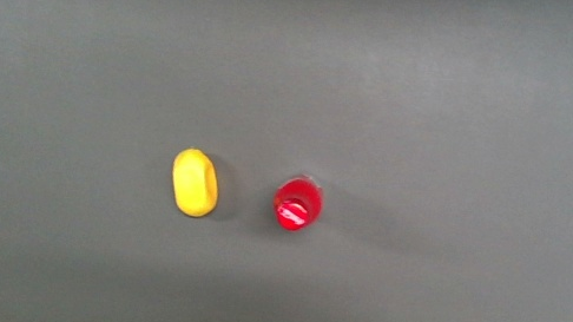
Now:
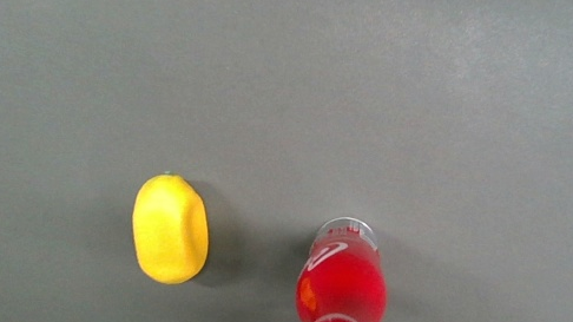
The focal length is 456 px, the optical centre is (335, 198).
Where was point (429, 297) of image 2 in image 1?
[356, 221]
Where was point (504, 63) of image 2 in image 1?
[392, 75]
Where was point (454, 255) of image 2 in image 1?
[369, 193]
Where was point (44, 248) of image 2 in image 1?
[111, 200]
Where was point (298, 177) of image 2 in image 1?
[272, 149]
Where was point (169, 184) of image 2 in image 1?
[194, 154]
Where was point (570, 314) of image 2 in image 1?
[443, 227]
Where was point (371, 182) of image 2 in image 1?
[316, 150]
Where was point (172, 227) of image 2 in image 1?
[198, 178]
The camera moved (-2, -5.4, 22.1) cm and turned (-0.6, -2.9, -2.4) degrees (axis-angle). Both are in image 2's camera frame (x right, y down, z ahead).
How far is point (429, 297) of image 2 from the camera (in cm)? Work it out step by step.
Match in image 1: (356, 221)
Lens distortion: small
Without the rotation = (356, 221) rotated by (0.6, 2.9, 2.4) degrees = (378, 218)
Parallax in y = 218 - 297 = -79 px
Pixels from centre = 218 - 198 = 20 px
Depth = (focal length * move down - pixels from centre * move ahead) / parallax = (456 * (-5.4) - 20 * 22.1) / (-79) = (-2462.4 - 442) / (-79) = -2904.4 / (-79) = 36.8 cm
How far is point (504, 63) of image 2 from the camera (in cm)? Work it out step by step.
Match in image 1: (392, 75)
Lens distortion: small
Without the rotation = (392, 75) rotated by (0.6, 2.9, 2.4) degrees = (421, 72)
Parallax in x = 421 - 504 = -83 px
Pixels from centre = 421 - 335 = 86 px
Depth = (focal length * move right - pixels from centre * move ahead) / parallax = (456 * (-2) - 86 * 22.1) / (-83) = (-912 - 1900.6) / (-83) = -2812.6 / (-83) = 33.9 cm
